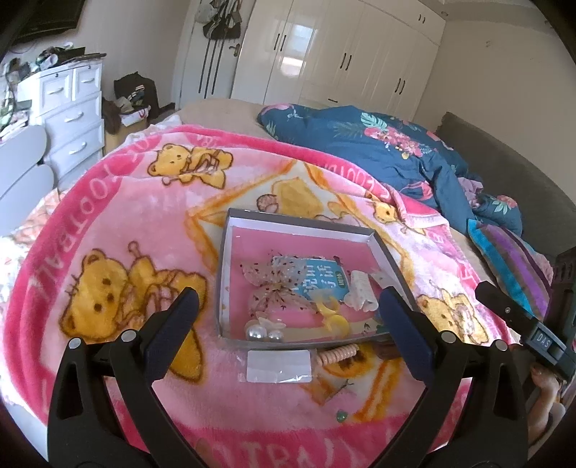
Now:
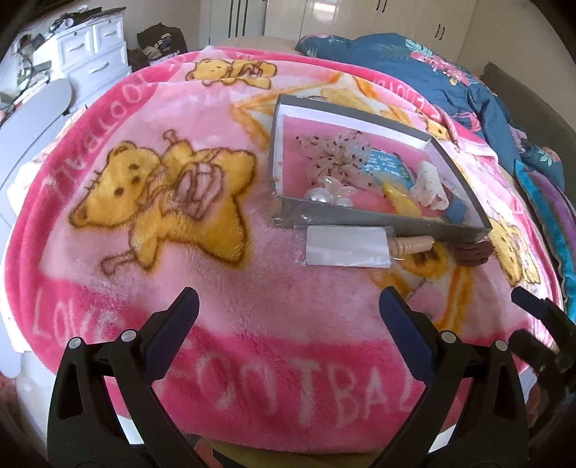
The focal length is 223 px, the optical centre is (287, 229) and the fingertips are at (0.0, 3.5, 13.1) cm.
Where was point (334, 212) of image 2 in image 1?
[267, 344]
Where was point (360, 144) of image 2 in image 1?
[296, 268]
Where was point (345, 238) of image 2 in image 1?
[277, 361]
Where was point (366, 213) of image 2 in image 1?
[292, 344]
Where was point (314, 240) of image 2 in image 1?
[253, 363]
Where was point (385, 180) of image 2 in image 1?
[317, 301]
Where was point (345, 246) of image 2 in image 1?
[277, 368]
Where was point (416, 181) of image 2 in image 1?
[350, 288]
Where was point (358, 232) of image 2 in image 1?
[287, 355]
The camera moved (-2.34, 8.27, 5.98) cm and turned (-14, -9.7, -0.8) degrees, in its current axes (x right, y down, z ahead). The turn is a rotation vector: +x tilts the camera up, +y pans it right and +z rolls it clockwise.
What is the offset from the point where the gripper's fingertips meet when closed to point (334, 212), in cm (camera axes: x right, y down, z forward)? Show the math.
Same point in image 1: (267, 344)
Lens distortion: too large to triangulate
Depth by eye: about 18.1 cm
Right of the camera = (x - centre x) * depth / focal length = (334 - 287) * 18.1 / 223 = 3.8 cm
Down from the camera = (y - centre y) * depth / focal length = (212 - 229) * 18.1 / 223 = -1.4 cm
From the fingertips = (right, down, depth) - fingertips = (3.8, -1.4, 18.1) - (0.0, 3.5, 13.1) = (3.8, -4.9, 5.0) cm
Between the fingers? no
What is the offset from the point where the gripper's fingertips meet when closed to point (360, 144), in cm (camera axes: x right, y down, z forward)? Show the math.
Same point in image 1: (296, 268)
Lens distortion: too large to triangulate
Depth by eye: about 24.4 cm
Right of the camera: about 8.7 cm
Down from the camera: about -10.3 cm
From the fingertips = (right, down, depth) - fingertips = (8.7, -10.3, 24.4) - (0.0, 3.5, 13.1) = (8.7, -13.8, 11.3) cm
Between the fingers? no
